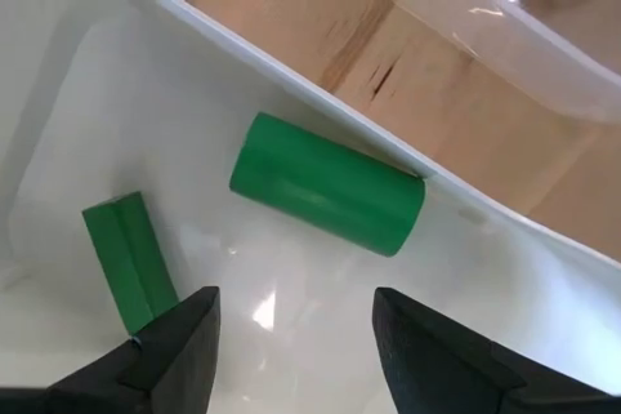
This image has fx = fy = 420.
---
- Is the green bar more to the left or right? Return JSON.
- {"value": "left"}
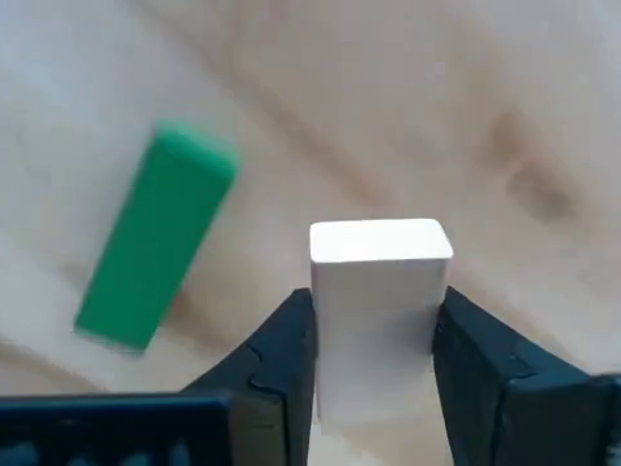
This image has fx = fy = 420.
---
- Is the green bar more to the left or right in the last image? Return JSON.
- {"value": "left"}
